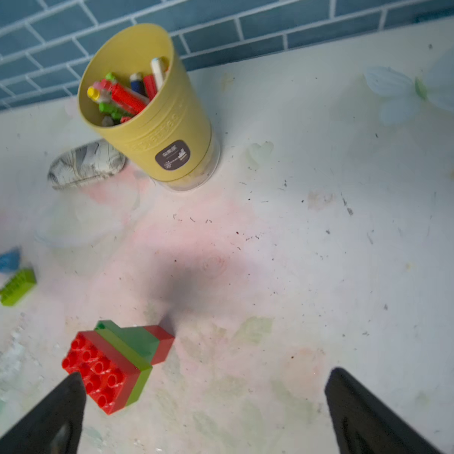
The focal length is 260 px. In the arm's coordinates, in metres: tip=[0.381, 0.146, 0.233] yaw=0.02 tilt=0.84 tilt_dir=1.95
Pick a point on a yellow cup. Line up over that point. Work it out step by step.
Yellow cup: pixel (168, 139)
Where the gripper would land: (274, 341)
Offset right in the picture ~ -0.081 m
Offset up in the picture ~ 0.194 m
Picture right, in the arm's axes = (cos(yaw), sin(yaw)) = (cos(0.02), sin(0.02)) = (1.000, 0.020)
Picture up, in the arm's axes = (-sin(yaw), cos(yaw)) = (-0.020, 1.000)
Move = offset right * picture right + offset up * picture up = -0.081 * (1.000, 0.020) + 0.194 * (-0.020, 1.000) = (-0.085, 0.192) m
Target = tip + move = (0.381, 0.146) + (-0.085, 0.192) = (0.296, 0.338) m
Length of the move = sqrt((-0.085)**2 + 0.192**2) = 0.210 m
Already lined up (within 0.02 m)? 0.210 >= 0.02, so no
